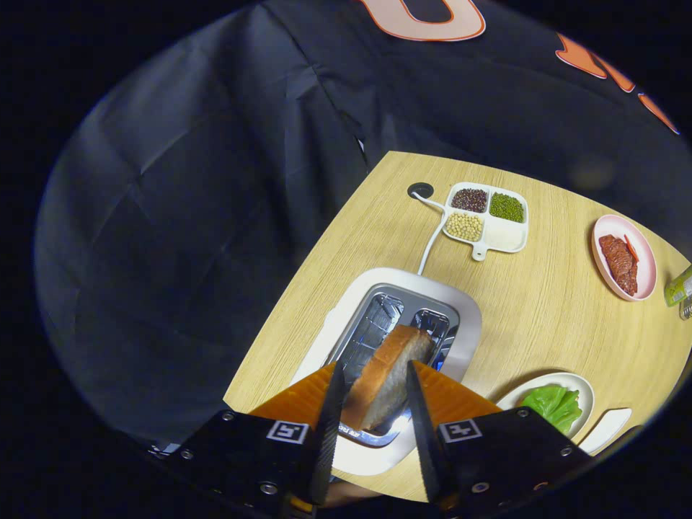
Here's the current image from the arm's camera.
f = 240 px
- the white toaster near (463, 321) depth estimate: 6.2 inches.
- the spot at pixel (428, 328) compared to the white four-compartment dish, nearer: The spot at pixel (428, 328).
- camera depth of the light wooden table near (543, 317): 9.8 inches.
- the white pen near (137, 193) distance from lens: Can't see any white pen.
